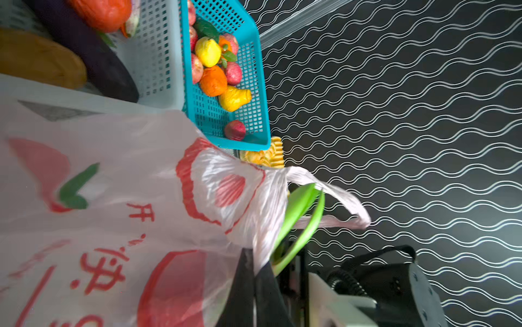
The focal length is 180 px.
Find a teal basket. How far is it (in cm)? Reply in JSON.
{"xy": [227, 15], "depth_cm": 48.4}
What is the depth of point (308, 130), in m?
0.67
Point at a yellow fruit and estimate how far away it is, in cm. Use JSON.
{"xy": [207, 50], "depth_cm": 37.9}
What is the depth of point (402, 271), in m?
0.17
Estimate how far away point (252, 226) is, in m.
0.10
